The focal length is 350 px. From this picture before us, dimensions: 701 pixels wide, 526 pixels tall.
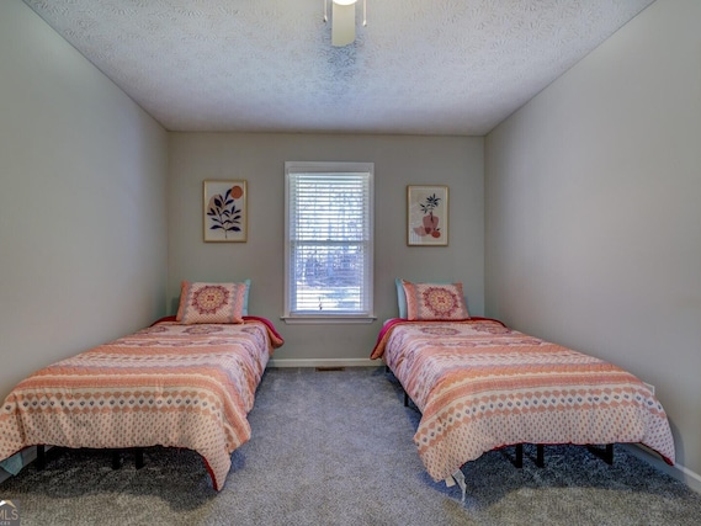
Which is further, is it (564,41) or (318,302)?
(318,302)

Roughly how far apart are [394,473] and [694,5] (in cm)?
275

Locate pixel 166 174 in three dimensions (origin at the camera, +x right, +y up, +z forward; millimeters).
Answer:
(-1928, 930, 3546)

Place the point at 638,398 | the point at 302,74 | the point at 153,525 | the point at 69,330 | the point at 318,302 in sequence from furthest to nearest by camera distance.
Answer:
the point at 318,302 → the point at 302,74 → the point at 69,330 → the point at 638,398 → the point at 153,525

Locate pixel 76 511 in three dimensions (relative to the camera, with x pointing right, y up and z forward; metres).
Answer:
(-1.23, -1.11, 1.50)

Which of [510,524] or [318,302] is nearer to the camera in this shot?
[510,524]

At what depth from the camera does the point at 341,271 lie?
3740 mm

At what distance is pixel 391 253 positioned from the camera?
3780 mm

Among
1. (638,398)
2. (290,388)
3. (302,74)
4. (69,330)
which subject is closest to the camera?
(638,398)

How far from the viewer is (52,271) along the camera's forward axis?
199 centimetres

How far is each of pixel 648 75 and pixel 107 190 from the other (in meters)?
3.55

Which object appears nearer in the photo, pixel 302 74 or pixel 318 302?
pixel 302 74

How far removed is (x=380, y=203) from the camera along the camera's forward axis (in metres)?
3.77

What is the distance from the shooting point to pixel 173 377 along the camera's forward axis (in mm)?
1689

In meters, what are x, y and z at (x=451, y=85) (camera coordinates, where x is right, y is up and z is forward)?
(0.78, 1.39, 2.76)

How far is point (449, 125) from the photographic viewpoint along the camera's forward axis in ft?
11.7

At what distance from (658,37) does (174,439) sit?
3204 mm

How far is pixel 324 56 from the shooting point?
2320mm

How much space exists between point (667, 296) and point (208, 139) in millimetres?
3875

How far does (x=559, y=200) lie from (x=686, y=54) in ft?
3.53

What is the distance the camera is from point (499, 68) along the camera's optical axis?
8.30 ft

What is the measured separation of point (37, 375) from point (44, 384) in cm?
10

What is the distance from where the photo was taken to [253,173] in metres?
3.64
